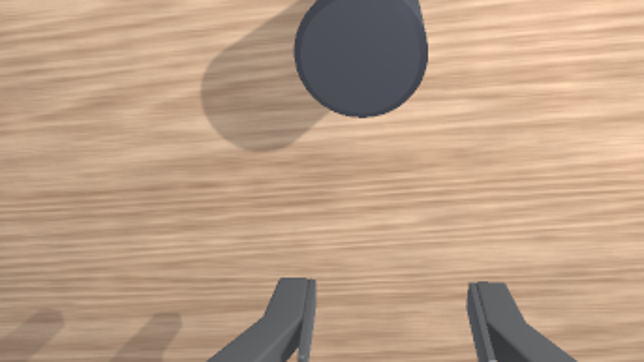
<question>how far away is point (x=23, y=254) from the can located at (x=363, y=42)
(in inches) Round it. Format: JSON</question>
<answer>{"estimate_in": 15}</answer>
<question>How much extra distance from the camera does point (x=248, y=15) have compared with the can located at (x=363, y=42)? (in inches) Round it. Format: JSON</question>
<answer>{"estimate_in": 5}</answer>
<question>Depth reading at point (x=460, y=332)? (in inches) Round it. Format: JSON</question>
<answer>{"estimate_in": 19}</answer>
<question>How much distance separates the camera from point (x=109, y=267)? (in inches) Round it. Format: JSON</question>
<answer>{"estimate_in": 20}</answer>
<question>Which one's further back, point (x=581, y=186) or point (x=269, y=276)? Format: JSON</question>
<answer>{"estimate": "point (x=269, y=276)"}</answer>
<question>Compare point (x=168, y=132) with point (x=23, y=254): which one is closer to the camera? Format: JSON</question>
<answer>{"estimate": "point (x=168, y=132)"}</answer>
